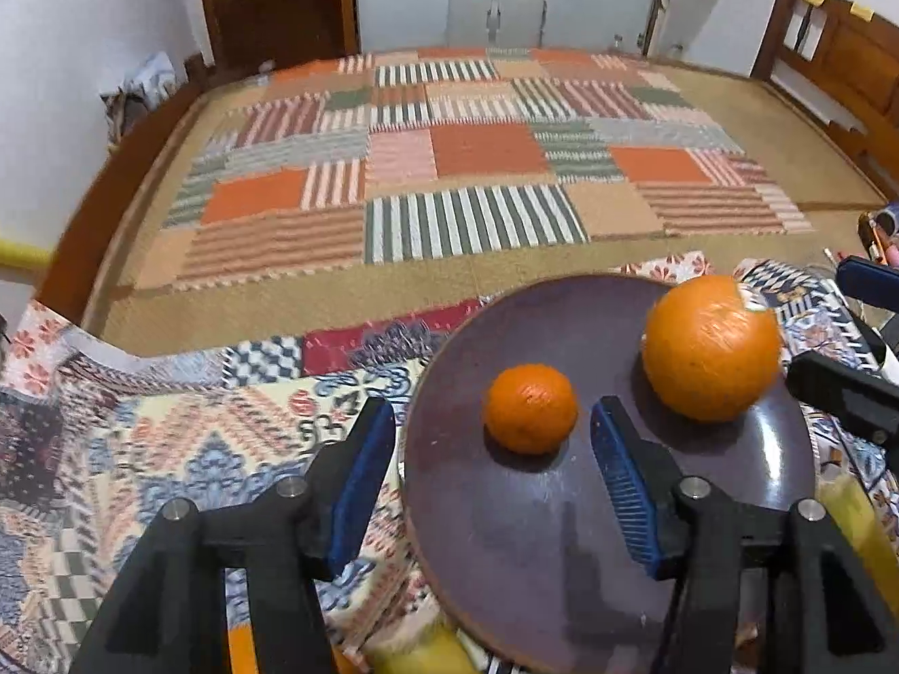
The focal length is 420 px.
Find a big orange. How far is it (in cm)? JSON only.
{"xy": [711, 344], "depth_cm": 15.1}
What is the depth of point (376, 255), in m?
0.499
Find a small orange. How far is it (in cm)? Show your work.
Location: (529, 412)
Endpoints: (484, 409), (577, 409)
Apparent size = 577 - 484 = 93 px
Real size: about 3.5 cm
Depth = focal length * real size / apparent size = 420 * 3.5 / 93 = 15.8 cm
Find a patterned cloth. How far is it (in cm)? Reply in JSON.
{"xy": [431, 154], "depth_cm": 64.2}
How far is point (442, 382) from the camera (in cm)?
17.6
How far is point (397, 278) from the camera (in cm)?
48.0
